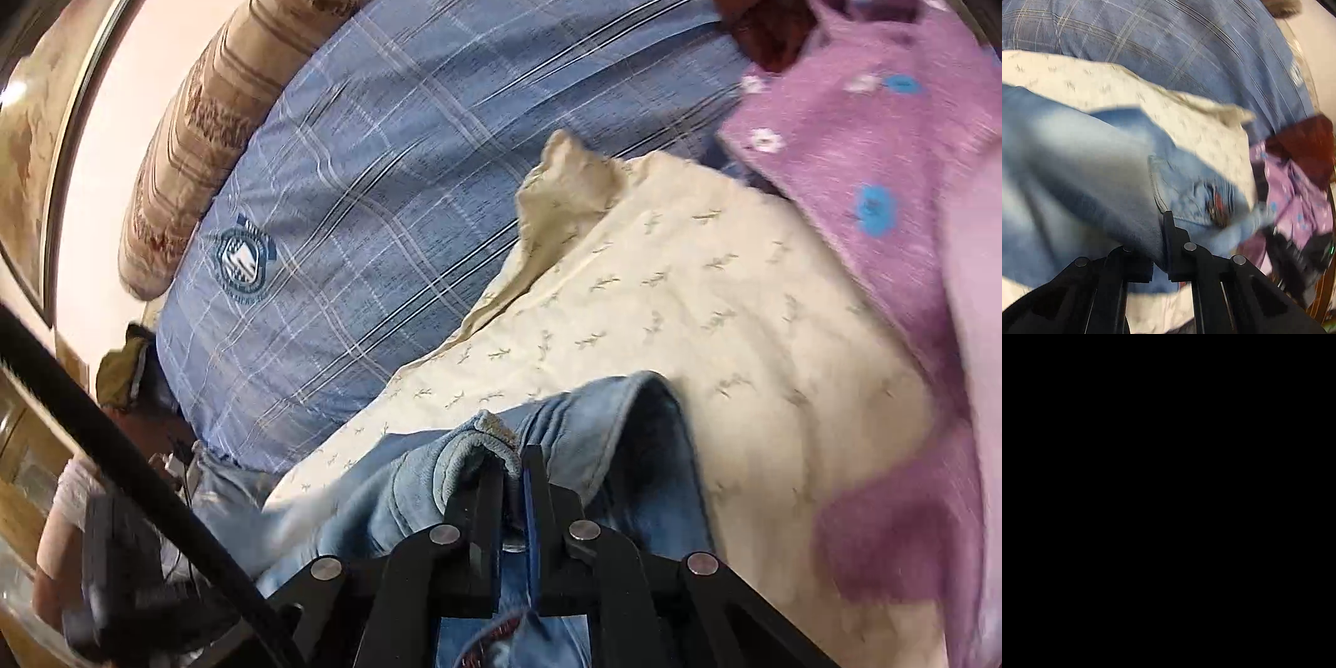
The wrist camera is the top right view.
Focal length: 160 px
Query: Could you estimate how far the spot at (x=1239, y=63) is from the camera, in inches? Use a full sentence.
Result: The range from the camera to the spot at (x=1239, y=63) is 10.3 inches.
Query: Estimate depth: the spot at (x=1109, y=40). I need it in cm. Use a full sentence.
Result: The spot at (x=1109, y=40) appears at a camera distance of 24.4 centimeters.
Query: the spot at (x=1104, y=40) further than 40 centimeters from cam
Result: no
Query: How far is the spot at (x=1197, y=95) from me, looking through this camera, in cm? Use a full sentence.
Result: From the lens, the spot at (x=1197, y=95) is about 31.5 centimeters away.
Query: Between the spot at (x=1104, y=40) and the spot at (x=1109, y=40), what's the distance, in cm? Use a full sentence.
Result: A straight line from the spot at (x=1104, y=40) to the spot at (x=1109, y=40) would be 1.1 centimeters long.
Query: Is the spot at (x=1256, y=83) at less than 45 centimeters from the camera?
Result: yes
